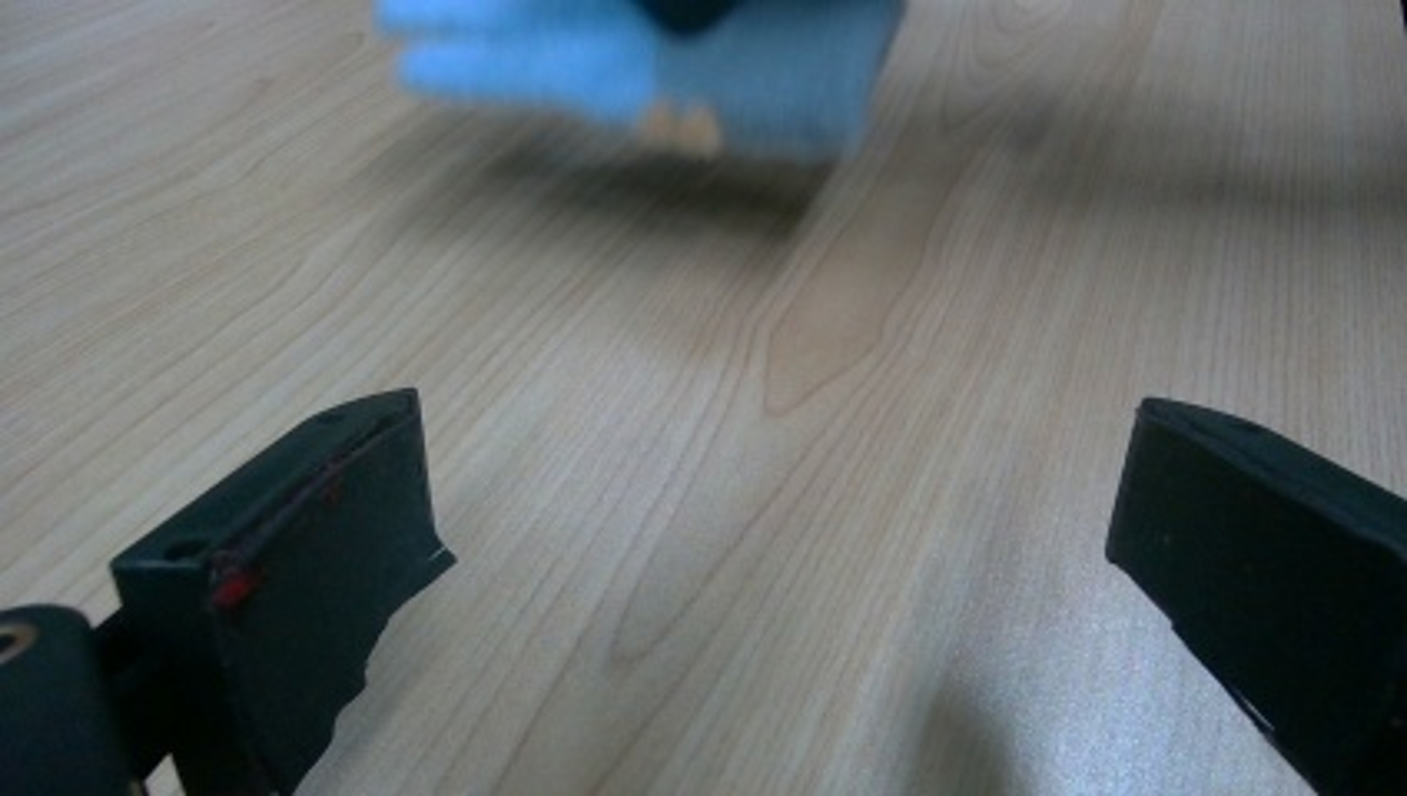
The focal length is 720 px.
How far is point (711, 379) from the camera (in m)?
0.158
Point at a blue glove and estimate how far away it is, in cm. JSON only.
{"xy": [754, 87], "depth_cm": 15.3}
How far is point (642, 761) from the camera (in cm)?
10.8
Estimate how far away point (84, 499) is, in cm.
14.0
